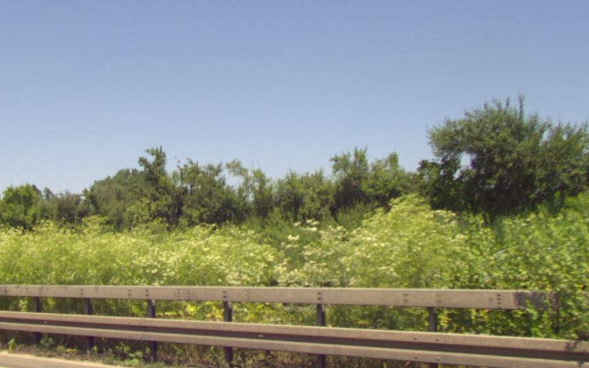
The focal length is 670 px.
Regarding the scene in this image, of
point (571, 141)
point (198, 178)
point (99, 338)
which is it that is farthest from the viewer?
point (198, 178)

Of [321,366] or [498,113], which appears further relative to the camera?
[498,113]

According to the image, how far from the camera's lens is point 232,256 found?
35.4ft

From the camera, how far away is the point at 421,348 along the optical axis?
7174 millimetres

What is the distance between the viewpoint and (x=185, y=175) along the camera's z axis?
1697 inches

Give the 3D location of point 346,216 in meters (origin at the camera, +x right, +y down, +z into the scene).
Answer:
(2.51, 1.66, 35.79)

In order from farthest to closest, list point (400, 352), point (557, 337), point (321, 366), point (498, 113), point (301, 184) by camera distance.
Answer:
1. point (301, 184)
2. point (498, 113)
3. point (321, 366)
4. point (400, 352)
5. point (557, 337)

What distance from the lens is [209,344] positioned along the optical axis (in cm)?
834

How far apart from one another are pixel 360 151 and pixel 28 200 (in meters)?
26.9

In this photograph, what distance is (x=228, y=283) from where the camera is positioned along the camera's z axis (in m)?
10.3

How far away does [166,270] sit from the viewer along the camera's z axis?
10232mm

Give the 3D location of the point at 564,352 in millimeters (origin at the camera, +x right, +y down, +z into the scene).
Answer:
(2373, 1499, 6579)

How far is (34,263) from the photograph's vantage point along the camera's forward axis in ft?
34.4

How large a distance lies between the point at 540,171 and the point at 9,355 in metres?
26.2

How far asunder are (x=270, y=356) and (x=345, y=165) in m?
26.8

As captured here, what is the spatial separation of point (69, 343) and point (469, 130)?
964 inches

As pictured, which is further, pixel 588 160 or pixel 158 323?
pixel 588 160

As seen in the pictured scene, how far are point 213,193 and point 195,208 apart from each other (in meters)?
1.50

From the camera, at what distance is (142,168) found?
43517 mm

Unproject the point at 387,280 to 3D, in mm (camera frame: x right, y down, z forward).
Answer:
(1112, 1168, 8677)

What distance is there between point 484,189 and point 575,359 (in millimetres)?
26849

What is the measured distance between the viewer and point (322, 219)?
36902 mm

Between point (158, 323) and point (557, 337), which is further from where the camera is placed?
point (158, 323)
